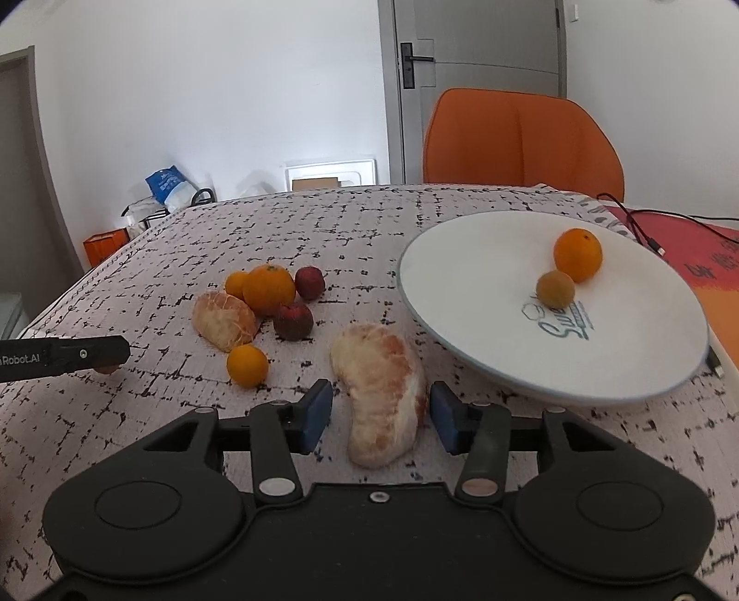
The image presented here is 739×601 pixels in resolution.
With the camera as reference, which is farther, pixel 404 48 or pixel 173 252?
pixel 404 48

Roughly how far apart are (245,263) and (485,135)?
23.01 inches

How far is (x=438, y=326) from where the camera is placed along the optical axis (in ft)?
0.519

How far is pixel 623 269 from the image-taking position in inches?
8.62

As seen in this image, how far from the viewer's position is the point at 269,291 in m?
0.226

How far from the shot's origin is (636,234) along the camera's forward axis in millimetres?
291

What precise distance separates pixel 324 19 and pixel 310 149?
696 millimetres

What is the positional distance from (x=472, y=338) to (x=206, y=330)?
177 millimetres

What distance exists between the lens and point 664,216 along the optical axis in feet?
1.293

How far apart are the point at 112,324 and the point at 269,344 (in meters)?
0.175

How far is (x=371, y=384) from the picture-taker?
157 mm

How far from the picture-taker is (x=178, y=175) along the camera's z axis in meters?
1.654

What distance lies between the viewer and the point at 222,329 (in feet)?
0.695

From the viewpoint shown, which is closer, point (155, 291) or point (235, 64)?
point (155, 291)

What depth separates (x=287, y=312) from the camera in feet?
0.696

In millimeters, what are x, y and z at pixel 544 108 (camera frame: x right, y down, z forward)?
(382, -456, 639)

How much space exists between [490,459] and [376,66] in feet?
5.608

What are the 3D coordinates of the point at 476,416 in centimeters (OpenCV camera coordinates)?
(2.8, 3.2, 9.4)

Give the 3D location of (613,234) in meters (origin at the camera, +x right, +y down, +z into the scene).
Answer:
(0.194, -0.059, 0.234)

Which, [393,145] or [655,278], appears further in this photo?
[393,145]

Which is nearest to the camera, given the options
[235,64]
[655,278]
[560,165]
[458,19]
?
[655,278]

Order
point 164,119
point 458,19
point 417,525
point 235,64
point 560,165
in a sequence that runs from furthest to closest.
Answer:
point 164,119, point 235,64, point 458,19, point 560,165, point 417,525

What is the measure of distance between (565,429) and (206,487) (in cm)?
8.4
